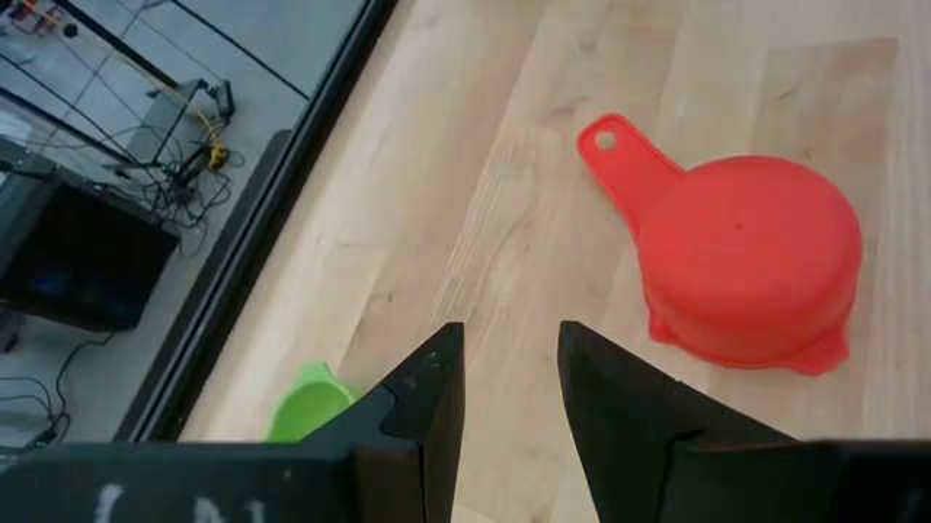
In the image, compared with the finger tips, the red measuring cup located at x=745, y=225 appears higher.
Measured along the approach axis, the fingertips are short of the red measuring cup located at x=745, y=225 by 0.055 m.
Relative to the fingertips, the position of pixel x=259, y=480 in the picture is lower.
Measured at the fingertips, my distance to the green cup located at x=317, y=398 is 0.160 m.
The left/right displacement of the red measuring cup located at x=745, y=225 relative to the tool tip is 0.082 m to the right.
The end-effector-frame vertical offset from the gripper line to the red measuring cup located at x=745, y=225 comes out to 0.014 m up.
